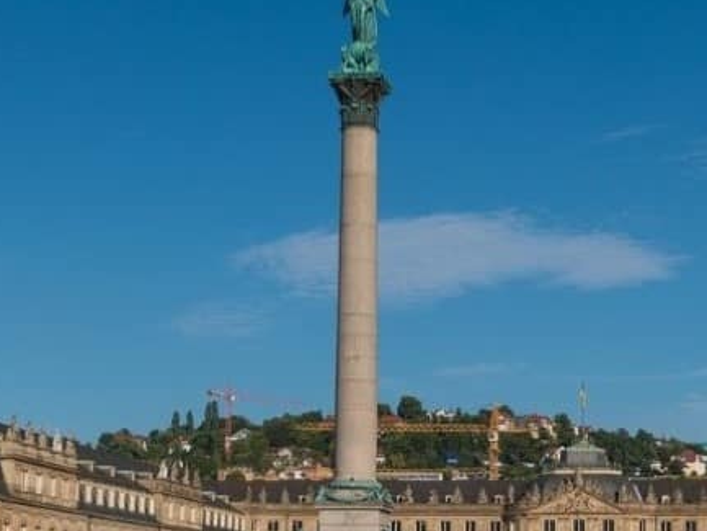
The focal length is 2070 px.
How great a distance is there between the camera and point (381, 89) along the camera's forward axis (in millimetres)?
65417

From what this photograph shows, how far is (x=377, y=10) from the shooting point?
67450mm

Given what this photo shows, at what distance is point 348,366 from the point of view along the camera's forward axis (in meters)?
63.3

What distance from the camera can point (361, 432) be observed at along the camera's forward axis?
63079mm

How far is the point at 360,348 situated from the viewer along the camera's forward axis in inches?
2497

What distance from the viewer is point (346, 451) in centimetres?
6259

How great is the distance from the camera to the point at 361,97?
2567 inches
